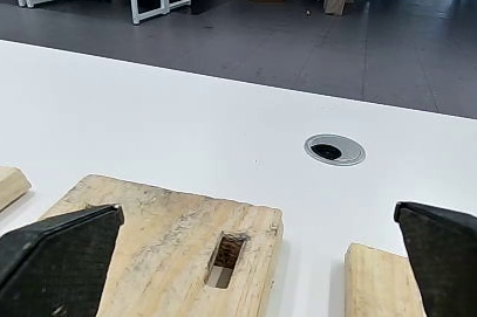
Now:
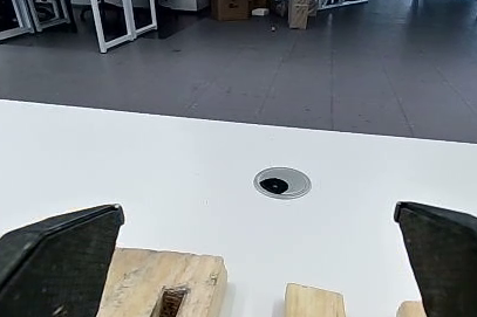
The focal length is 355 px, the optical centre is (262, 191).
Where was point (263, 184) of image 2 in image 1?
[314, 148]
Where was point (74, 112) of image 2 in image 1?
[119, 65]
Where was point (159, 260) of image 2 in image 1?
[216, 206]
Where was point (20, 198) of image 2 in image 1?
[68, 139]
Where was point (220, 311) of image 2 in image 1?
[276, 265]
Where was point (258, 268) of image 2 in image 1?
[313, 228]
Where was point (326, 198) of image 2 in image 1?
[381, 168]
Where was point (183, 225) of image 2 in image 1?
[233, 179]
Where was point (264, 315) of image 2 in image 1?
[321, 274]
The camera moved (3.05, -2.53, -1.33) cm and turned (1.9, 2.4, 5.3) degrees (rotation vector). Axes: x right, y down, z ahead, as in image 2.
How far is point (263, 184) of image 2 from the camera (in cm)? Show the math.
Match in image 1: (314, 148)
Lens distortion: small
With the camera's turn undone = (314, 148) rotated by (-1.9, -2.4, -5.3) degrees = (295, 156)
Parallax in x = 295 − 263 = 32 px
Pixels from centre = 295 − 262 = 33 px
Depth = (focal length × move right − pixels from centre × move ahead) / parallax = (355 × 3.05 − 33 × (-1.33)) / 32 = (1082.75 − (-43.89)) / 32 = 1126.64 / 32 = 35.2 cm
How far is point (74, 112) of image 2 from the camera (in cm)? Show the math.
Match in image 1: (119, 65)
Lens distortion: small
With the camera's turn undone = (119, 65) rotated by (-1.9, -2.4, -5.3) degrees = (92, 90)
Parallax in y = 90 − 112 = -22 px
Pixels from centre = 90 − 191 = -101 px
Depth = (focal length × move down − pixels from centre × move ahead) / parallax = (355 × (-2.53) − (-101) × (-1.33)) / (-22) = (-898.15 − 134.33) / (-22) = -1032.48 / (-22) = 46.9 cm
